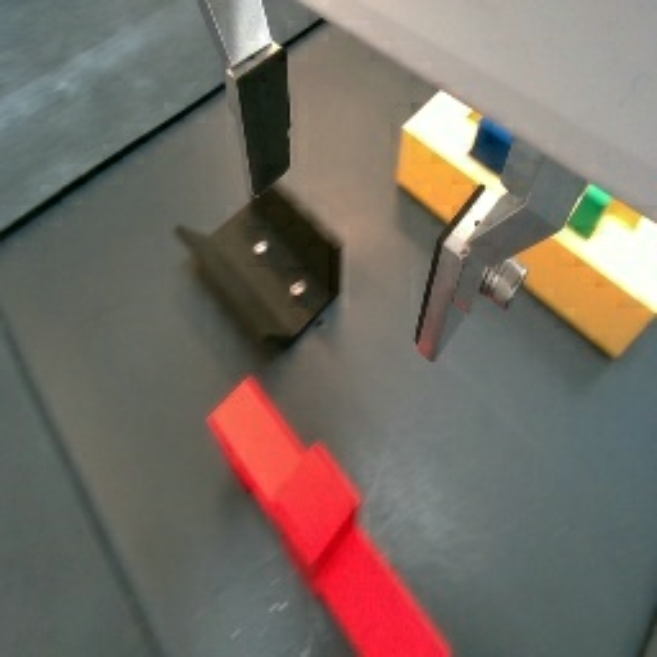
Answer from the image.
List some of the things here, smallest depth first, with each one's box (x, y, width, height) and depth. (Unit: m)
- red plastic block: [272, 444, 87, 128], 0.184 m
- red plastic block: [313, 526, 139, 131], 0.195 m
- red plastic block: [208, 377, 95, 139], 0.232 m
- yellow block: [398, 92, 259, 265], 0.302 m
- black metal bracket: [177, 190, 164, 156], 0.368 m

